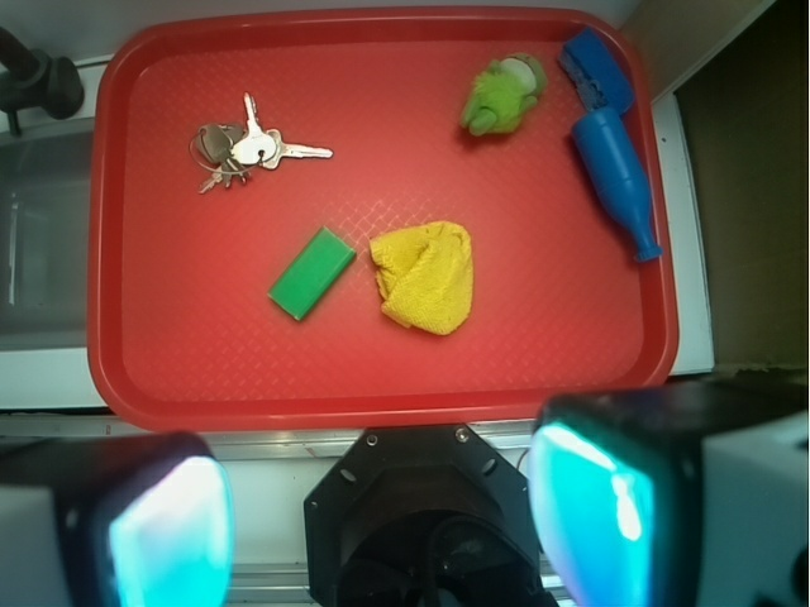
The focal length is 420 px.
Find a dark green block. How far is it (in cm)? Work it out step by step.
Position in the image: (313, 271)
Endpoints: (283, 309), (340, 239)
Size in the image = sqrt((340 - 283)^2 + (309 - 239)^2) = 90 px
Physical size ≈ 6.2 cm
Distance from the camera = focal length * physical size / size in the image = 420 * 6.2 / 90 = 28.9 cm
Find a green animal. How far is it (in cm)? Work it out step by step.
Position in the image: (503, 96)
Endpoints: (477, 75), (526, 114)
Size in the image = sqrt((526 - 477)^2 + (114 - 75)^2) = 63 px
Physical size ≈ 4.3 cm
Distance from the camera = focal length * physical size / size in the image = 420 * 4.3 / 63 = 28.7 cm
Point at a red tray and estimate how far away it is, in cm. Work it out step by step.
Position in the image: (381, 398)
Endpoints: (90, 229), (664, 207)
Size in the image = sqrt((664 - 90)^2 + (229 - 207)^2) = 574 px
Physical size ≈ 40.8 cm
Distance from the camera = focal length * physical size / size in the image = 420 * 40.8 / 574 = 29.9 cm
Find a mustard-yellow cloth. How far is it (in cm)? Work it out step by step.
Position in the image: (427, 273)
Endpoints: (416, 225), (438, 334)
Size in the image = sqrt((438 - 416)^2 + (334 - 225)^2) = 111 px
Physical size ≈ 7.6 cm
Distance from the camera = focal length * physical size / size in the image = 420 * 7.6 / 111 = 28.8 cm
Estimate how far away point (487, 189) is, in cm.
30.8
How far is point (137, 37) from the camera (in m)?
0.299
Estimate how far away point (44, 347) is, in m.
0.293
